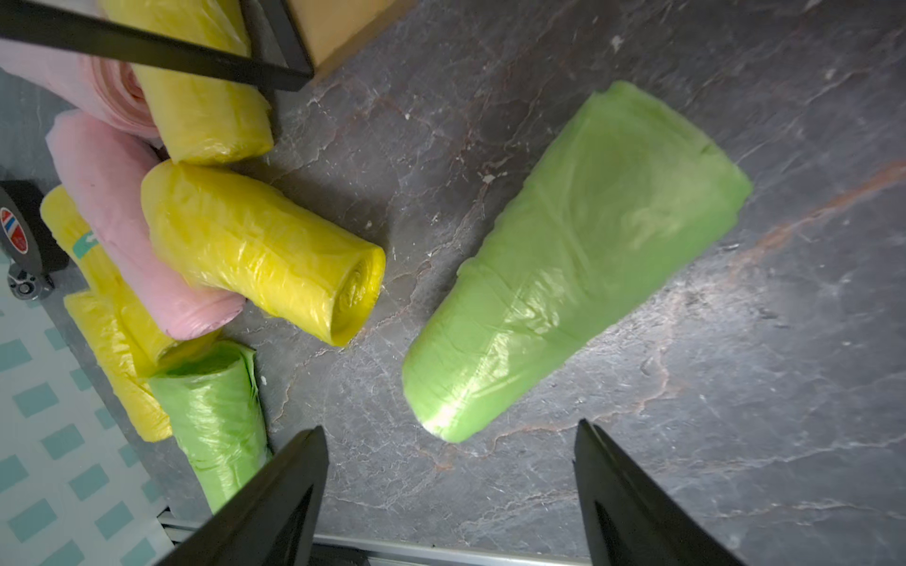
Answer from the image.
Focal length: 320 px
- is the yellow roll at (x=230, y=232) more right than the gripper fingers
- No.
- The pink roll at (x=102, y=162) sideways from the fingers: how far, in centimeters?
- Left: 21.3 cm.
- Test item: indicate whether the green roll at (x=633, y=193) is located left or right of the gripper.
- Right.
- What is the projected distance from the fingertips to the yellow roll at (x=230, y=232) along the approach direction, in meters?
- Approx. 0.088 m.
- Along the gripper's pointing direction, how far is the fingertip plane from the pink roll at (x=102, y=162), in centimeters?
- Approx. 13.8 cm.
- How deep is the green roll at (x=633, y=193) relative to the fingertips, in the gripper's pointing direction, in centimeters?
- Approx. 2.9 cm.
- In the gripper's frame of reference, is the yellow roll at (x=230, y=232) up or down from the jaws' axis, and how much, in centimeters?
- Up: 3.4 cm.
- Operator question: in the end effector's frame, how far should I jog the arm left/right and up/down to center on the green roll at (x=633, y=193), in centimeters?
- Right: 5.3 cm and up: 6.6 cm.
